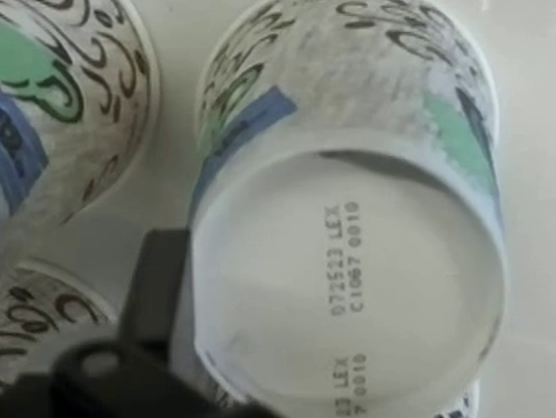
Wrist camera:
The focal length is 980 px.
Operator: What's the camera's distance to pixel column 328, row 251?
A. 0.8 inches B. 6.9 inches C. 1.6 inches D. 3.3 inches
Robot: B.
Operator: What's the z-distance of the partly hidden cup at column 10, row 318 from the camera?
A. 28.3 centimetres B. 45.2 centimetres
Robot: A.
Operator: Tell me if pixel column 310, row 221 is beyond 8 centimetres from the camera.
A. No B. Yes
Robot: B.
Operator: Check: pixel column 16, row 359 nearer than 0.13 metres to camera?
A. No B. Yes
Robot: A.
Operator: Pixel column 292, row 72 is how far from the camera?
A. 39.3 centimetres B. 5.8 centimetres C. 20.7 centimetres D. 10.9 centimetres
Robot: C.
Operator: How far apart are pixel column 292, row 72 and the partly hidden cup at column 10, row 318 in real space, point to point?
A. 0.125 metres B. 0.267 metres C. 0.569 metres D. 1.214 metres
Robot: A.
